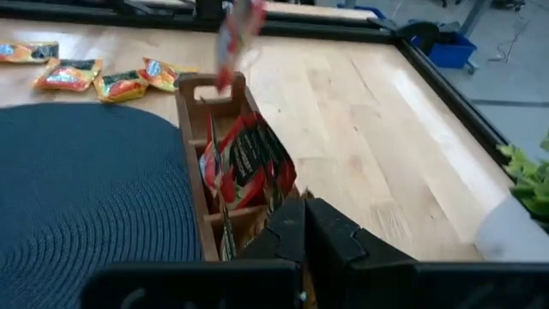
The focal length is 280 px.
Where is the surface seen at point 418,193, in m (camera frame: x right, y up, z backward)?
(0.151, -0.040, -0.293)

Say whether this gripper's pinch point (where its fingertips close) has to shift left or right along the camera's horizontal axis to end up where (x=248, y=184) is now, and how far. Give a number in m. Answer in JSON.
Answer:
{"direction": "left", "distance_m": 0.030}

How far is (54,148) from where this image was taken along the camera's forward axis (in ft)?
0.899

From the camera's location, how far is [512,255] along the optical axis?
8.40 inches

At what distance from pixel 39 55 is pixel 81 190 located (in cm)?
26.6

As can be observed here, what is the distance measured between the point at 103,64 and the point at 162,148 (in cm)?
19.7

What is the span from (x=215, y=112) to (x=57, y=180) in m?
0.162

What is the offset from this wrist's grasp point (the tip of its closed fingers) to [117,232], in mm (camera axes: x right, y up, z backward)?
(-140, -44, -115)

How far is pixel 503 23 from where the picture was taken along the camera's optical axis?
10.945ft

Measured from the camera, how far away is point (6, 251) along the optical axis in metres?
0.203

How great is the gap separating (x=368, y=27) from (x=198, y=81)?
17.18 inches

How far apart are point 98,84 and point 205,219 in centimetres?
27.9

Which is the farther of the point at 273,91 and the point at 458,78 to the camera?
the point at 458,78

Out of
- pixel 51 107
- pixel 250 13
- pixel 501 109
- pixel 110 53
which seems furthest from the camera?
pixel 501 109

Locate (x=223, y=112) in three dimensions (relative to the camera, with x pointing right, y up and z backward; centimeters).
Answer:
(-6.0, 4.9, -31.3)

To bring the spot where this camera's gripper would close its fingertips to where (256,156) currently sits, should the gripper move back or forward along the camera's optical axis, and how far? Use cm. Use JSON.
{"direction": "forward", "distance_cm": 8.8}

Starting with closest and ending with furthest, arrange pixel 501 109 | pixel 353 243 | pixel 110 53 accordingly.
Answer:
pixel 353 243 → pixel 110 53 → pixel 501 109

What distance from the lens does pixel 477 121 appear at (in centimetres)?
36.9

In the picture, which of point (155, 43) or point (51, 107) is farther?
point (155, 43)

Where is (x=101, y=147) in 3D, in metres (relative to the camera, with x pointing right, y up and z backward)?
(-0.181, 0.009, -0.282)

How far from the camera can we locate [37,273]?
196mm

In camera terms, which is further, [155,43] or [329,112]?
[155,43]

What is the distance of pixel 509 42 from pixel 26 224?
13.403 feet

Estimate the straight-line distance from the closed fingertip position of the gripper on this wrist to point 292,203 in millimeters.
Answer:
16

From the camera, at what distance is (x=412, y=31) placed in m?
0.537

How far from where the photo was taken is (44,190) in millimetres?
241

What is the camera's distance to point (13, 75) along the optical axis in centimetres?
34.8
